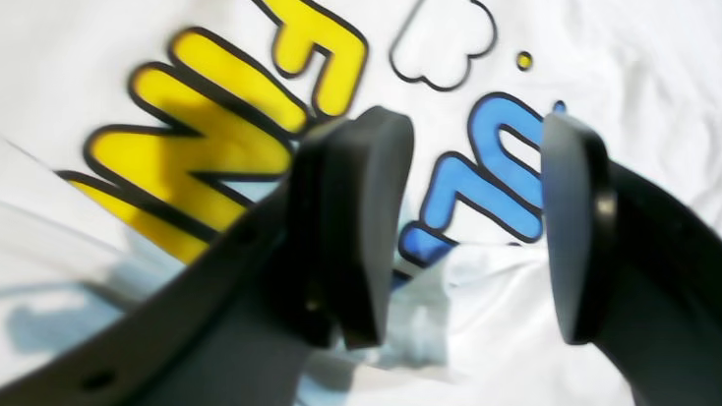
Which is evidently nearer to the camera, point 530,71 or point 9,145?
point 9,145

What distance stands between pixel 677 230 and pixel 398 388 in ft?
0.636

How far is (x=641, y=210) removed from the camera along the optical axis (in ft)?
0.252

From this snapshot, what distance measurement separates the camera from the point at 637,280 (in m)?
0.074

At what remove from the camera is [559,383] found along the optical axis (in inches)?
10.95

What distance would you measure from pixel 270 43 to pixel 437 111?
81 mm

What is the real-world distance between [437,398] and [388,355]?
0.033 metres

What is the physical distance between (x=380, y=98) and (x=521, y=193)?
0.297 feet

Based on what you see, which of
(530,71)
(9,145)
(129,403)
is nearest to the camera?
(129,403)

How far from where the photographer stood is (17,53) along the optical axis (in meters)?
0.204

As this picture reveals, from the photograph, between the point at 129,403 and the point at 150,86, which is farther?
the point at 150,86

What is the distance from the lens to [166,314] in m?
0.071

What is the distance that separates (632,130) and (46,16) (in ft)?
0.954

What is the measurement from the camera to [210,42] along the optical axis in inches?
8.88

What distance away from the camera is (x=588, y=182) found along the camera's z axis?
0.267 feet

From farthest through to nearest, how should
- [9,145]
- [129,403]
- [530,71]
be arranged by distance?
1. [530,71]
2. [9,145]
3. [129,403]

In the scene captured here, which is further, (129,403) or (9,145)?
(9,145)

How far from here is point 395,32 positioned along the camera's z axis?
0.255 metres

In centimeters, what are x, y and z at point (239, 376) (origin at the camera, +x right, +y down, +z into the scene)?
(-1.5, 2.2, 7.6)

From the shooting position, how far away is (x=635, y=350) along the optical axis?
0.077 metres

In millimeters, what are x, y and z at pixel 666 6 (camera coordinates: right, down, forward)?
(200, -130, 318)

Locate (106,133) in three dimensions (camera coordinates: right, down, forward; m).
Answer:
(-0.089, -0.026, 0.213)

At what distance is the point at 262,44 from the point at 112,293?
0.109 metres
